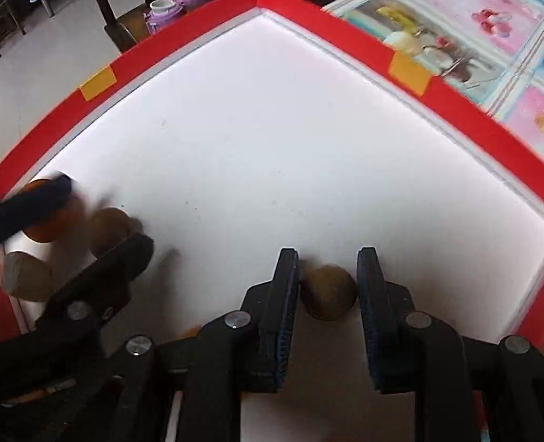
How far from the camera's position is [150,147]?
0.577 feet

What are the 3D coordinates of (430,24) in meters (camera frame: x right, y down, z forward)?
(0.124, -0.157, 0.205)

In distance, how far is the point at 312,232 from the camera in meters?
0.146

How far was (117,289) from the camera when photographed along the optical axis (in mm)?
106

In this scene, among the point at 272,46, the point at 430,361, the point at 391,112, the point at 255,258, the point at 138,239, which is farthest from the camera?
the point at 272,46

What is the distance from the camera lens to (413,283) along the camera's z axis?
0.431 ft

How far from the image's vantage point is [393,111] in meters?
0.166

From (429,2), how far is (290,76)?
16.5 cm

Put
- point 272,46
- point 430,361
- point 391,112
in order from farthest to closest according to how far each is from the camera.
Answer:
point 272,46, point 391,112, point 430,361

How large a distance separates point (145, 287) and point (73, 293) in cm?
5.4

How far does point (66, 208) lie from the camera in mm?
149

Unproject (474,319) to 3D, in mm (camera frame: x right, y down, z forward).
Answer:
(87, 47, 121)

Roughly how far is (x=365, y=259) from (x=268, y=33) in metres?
0.176

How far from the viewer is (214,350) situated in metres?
0.074

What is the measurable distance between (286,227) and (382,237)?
0.143 feet

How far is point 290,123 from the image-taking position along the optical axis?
6.72 inches

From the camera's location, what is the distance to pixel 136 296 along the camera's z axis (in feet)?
0.471

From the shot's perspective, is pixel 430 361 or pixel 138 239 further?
pixel 138 239

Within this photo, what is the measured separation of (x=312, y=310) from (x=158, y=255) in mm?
76

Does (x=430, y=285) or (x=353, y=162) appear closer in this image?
(x=430, y=285)

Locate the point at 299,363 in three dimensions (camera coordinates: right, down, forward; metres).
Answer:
(0.009, 0.058, 0.125)

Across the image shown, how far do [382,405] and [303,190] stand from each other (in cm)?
10.4

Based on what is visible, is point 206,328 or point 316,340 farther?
point 316,340
